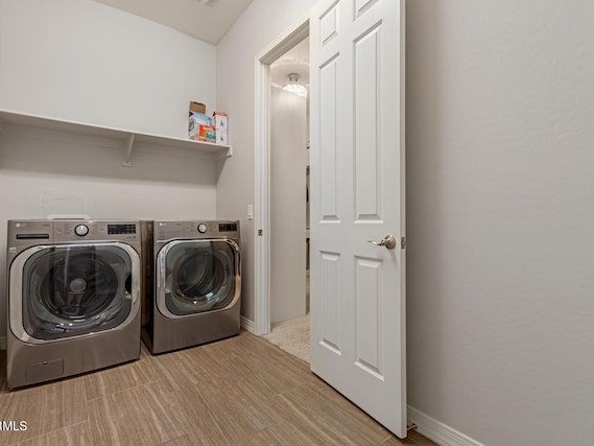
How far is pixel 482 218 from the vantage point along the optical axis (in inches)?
45.1

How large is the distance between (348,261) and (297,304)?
57.8 inches

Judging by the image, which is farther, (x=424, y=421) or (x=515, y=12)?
(x=424, y=421)

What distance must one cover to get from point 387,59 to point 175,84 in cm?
221

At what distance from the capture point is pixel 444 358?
49.8 inches

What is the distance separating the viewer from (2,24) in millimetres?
2043

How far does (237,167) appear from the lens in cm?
264

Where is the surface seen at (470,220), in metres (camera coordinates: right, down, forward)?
(0.67, -0.01, 1.18)

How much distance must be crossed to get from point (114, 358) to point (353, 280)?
157cm

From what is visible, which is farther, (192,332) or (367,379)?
(192,332)

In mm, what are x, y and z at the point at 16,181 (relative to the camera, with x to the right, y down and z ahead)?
(-2010, -299, 2073)

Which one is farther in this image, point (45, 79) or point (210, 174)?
point (210, 174)

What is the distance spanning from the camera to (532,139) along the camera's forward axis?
102 centimetres

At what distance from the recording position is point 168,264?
2029mm

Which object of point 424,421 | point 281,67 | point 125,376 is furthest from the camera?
point 281,67

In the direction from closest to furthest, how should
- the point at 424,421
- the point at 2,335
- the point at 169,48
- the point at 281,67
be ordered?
the point at 424,421 < the point at 2,335 < the point at 169,48 < the point at 281,67

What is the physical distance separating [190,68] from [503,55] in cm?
266

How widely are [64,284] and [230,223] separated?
1.10 m

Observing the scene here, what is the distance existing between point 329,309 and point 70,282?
4.98ft

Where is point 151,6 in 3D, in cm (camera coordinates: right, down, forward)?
(-122, -181, 246)

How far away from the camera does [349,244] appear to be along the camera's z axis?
5.01 ft

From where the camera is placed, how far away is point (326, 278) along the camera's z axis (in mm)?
1696

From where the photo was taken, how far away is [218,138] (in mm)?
2729
